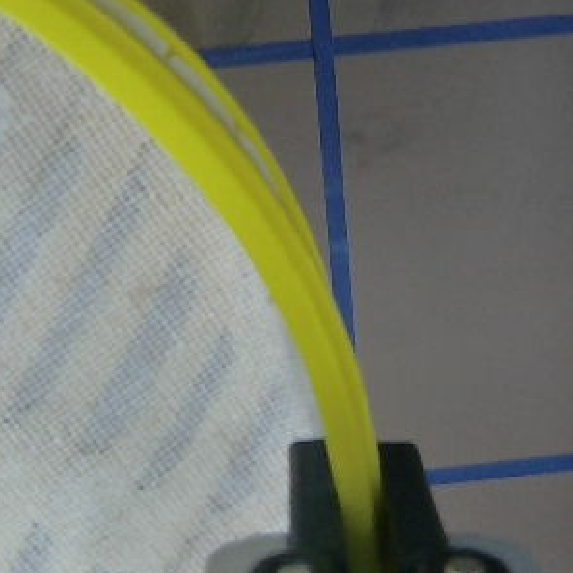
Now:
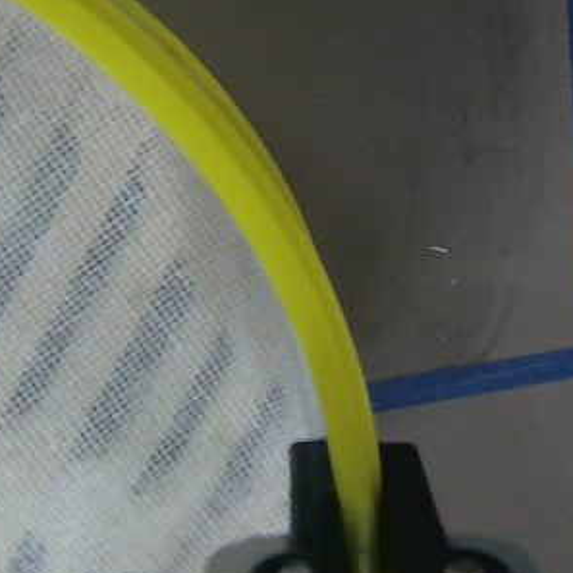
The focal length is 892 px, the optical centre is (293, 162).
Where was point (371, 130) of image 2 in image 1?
out of view
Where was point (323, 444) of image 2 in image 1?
on the gripper
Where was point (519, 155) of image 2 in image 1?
out of view
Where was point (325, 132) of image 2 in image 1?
out of view
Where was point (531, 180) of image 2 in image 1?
out of view
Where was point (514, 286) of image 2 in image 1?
out of view
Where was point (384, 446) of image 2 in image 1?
on the gripper
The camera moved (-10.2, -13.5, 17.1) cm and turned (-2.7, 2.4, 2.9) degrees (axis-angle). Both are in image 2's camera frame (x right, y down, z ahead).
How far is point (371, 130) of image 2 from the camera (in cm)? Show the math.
Same point in image 1: out of view, so can't triangulate
Depth ~ 24.4 cm
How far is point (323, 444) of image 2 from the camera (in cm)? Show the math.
Same point in image 1: it moves with the camera, so can't triangulate
Depth ~ 15.6 cm
